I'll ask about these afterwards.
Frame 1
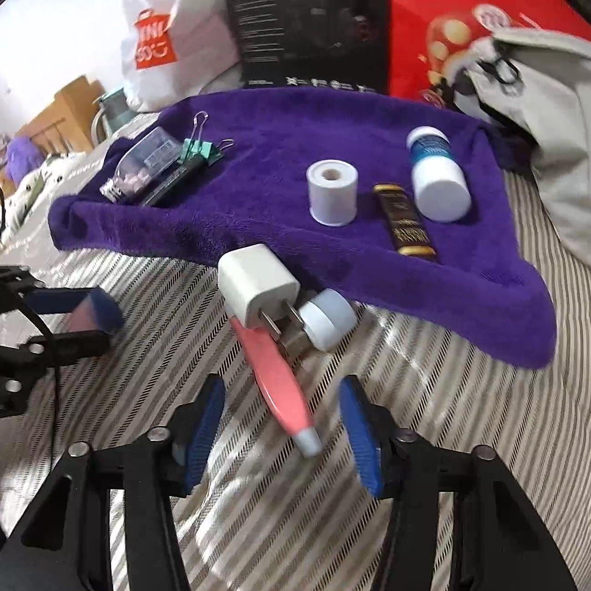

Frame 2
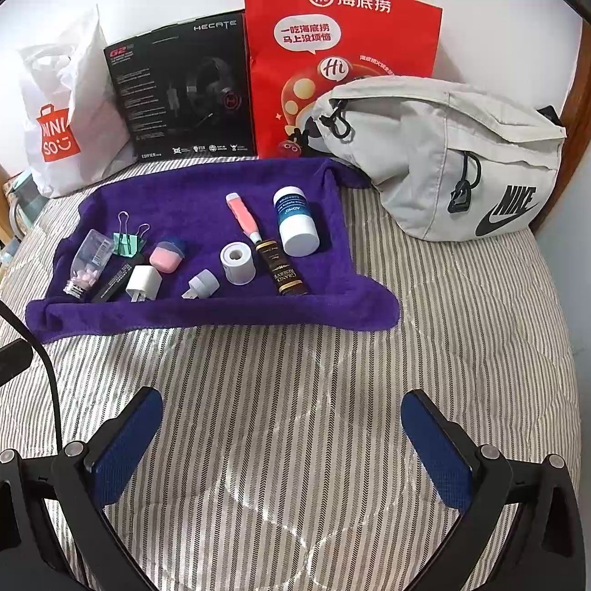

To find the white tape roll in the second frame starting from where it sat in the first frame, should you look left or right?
left
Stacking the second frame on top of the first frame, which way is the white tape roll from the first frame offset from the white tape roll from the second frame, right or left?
right
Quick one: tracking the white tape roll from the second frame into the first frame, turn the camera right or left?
right
